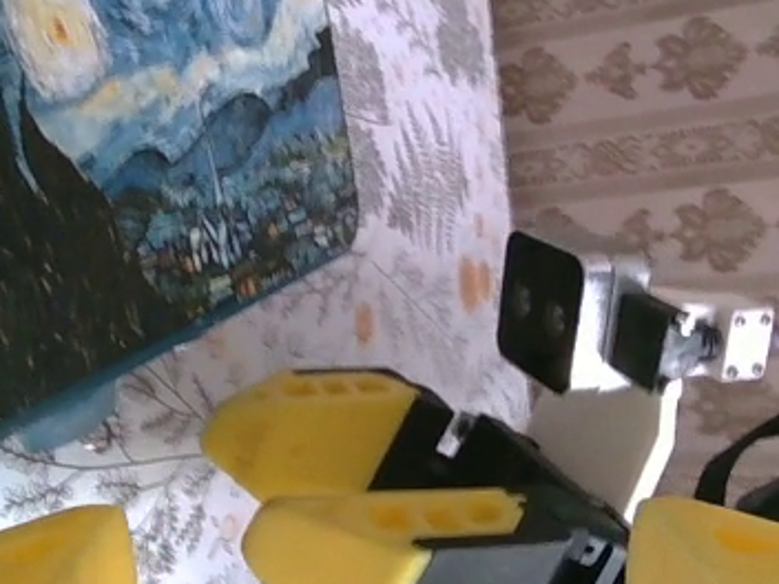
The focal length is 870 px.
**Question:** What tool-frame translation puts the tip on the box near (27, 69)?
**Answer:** 5.7 cm left, then 3.4 cm up, then 6.6 cm forward

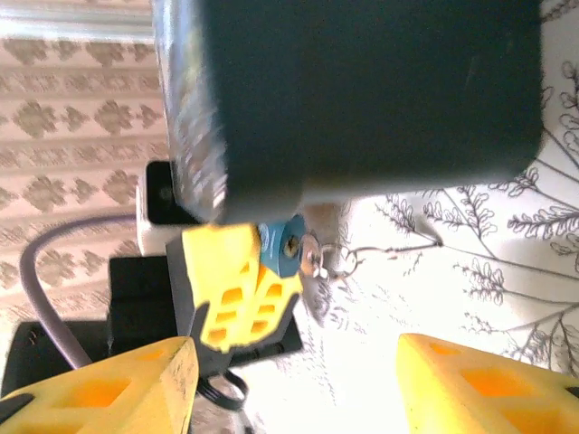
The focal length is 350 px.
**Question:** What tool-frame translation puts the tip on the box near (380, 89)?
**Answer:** 1.5 cm right, then 6.6 cm up, then 0.2 cm back

